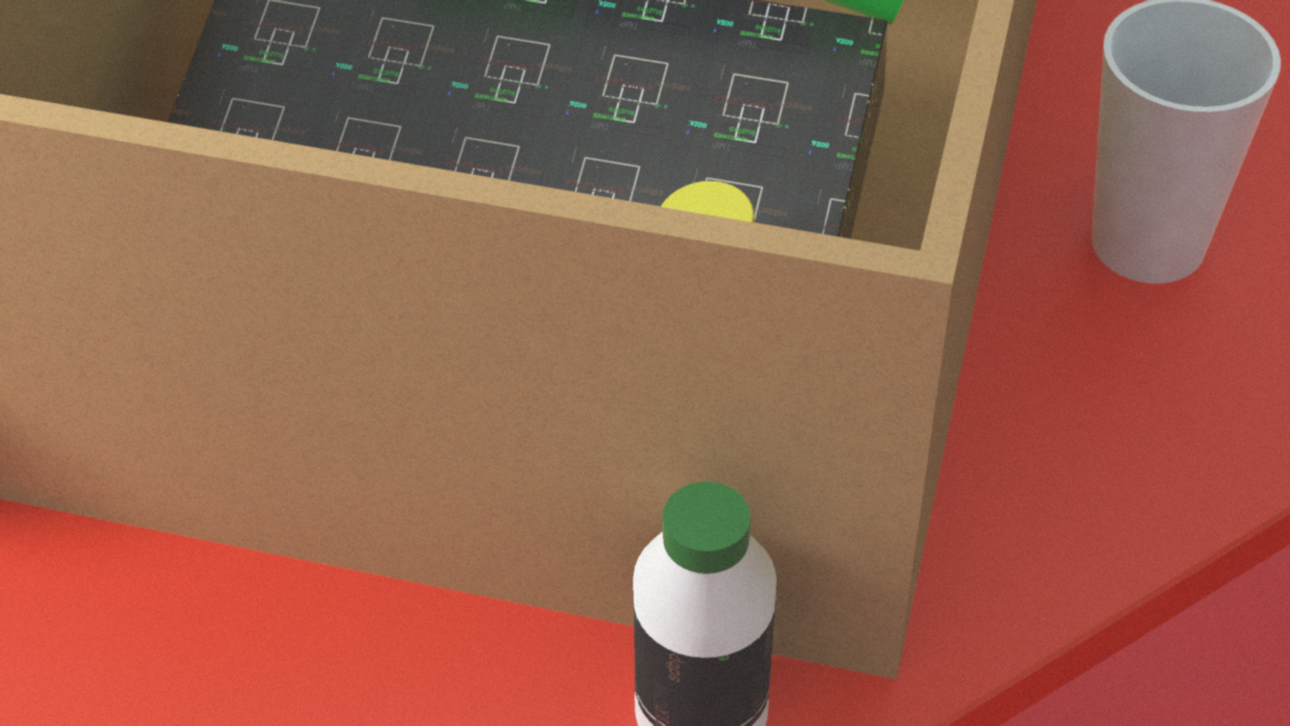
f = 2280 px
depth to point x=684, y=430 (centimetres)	79.7
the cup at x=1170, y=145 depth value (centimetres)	94.3
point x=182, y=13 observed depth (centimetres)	107.6
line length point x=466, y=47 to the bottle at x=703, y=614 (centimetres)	31.2
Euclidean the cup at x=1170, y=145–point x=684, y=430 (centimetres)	27.5
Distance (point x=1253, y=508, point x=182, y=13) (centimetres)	53.7
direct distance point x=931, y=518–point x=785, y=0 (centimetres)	32.8
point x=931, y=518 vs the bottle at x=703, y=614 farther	point x=931, y=518
